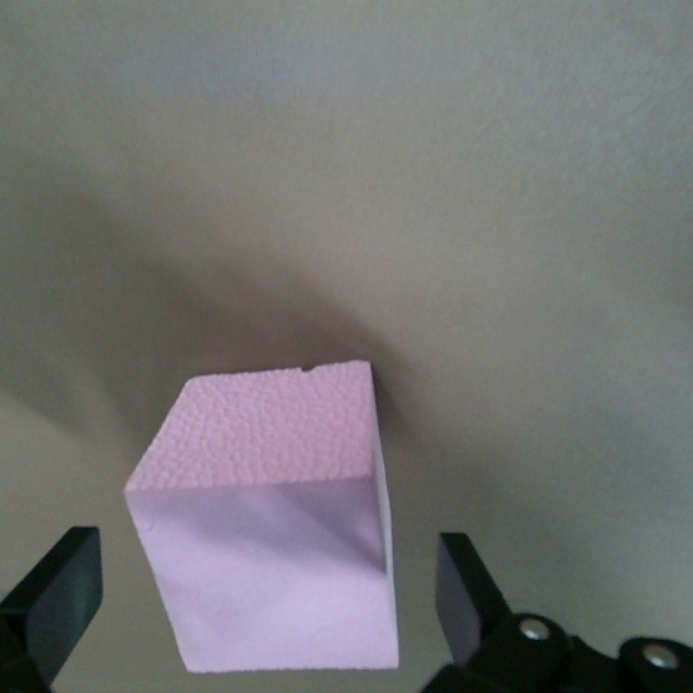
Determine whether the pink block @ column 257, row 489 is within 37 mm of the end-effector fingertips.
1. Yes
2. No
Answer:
2. No
